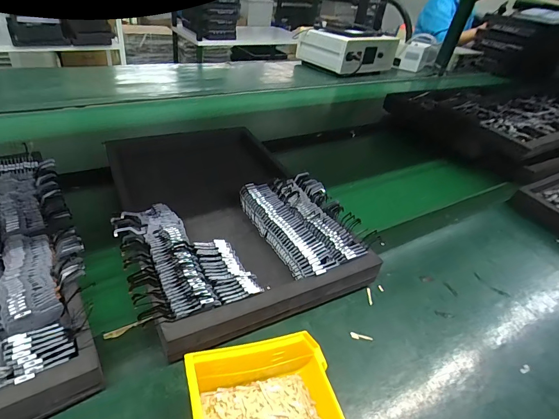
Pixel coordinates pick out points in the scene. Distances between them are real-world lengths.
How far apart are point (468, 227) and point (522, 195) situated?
0.423ft

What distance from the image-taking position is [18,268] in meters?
0.34

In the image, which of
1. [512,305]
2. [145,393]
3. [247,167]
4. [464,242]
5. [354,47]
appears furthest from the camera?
[354,47]

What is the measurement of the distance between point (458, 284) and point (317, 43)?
1086 mm

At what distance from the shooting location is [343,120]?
134.0 centimetres

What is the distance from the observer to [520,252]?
21.91 inches

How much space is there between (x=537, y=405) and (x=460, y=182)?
22.08 inches

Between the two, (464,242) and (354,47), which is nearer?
(464,242)

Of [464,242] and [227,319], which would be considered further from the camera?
[464,242]

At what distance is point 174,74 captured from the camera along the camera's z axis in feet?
7.26

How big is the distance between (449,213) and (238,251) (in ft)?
1.29

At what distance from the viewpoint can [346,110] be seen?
1.30 meters

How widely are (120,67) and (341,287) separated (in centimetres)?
223.3

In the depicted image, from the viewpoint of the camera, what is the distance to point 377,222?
1.10m

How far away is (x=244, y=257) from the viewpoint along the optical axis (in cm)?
45.4

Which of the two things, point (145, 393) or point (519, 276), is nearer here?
point (145, 393)

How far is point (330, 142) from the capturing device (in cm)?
124.0

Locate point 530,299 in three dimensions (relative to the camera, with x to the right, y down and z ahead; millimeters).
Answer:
(344, 125, 488)

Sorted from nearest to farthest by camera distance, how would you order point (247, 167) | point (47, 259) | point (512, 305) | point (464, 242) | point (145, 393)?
point (145, 393) < point (47, 259) < point (512, 305) < point (464, 242) < point (247, 167)

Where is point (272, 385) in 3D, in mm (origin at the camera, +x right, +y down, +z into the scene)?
(-9, 182, 339)

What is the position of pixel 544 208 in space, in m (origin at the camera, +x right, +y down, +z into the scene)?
(0.442, -0.001, 0.597)

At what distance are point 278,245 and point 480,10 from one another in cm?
201.2

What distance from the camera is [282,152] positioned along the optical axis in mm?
1333
